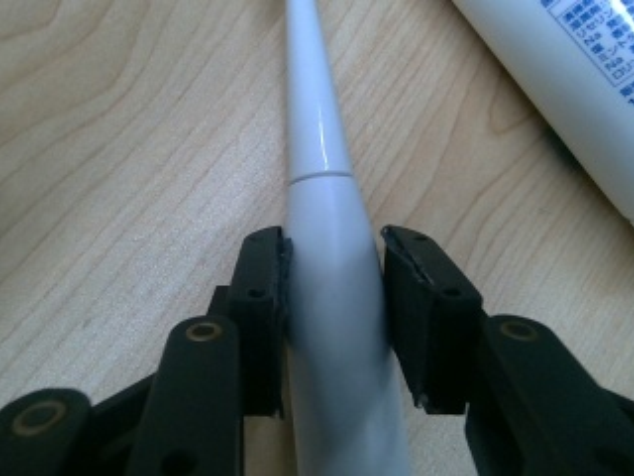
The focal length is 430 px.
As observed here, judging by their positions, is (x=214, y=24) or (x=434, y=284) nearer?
(x=434, y=284)

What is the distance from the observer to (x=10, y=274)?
102mm

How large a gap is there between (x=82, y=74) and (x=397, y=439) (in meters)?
0.118

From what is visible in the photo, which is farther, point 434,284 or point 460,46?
point 460,46

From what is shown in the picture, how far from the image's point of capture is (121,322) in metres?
0.105

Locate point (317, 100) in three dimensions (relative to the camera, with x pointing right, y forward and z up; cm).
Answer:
(0.0, 9.5, 3.0)

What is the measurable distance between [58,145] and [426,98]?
0.102 m

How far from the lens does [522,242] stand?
0.407 feet

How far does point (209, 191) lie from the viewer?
113 millimetres

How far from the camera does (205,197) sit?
112 mm

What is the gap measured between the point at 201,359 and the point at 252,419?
0.044 m

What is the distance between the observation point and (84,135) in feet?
0.358

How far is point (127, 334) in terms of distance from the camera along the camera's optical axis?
10.5 centimetres

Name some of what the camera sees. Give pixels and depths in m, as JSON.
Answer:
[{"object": "white toothbrush", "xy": [325, 268], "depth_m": 0.088}]

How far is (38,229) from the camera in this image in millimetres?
105

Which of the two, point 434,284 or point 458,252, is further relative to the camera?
point 458,252

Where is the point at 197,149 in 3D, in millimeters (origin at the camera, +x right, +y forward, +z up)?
(-32, 113, 24)
